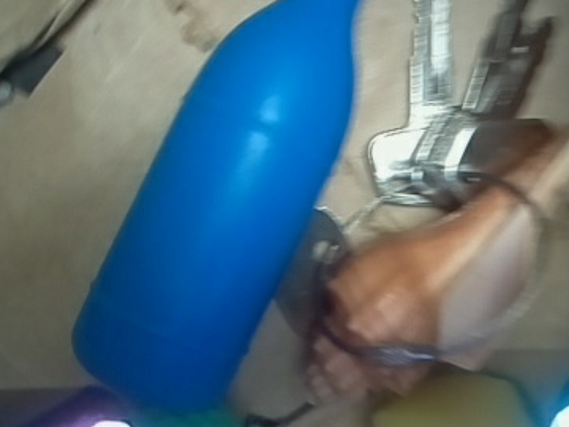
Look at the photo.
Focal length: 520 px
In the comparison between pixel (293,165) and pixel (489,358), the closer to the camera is pixel (293,165).
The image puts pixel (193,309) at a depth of 9.6 centimetres.
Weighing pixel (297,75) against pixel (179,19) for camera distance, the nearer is pixel (297,75).
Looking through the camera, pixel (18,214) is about 12.1 centimetres away.
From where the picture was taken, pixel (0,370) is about 12.3 centimetres away.
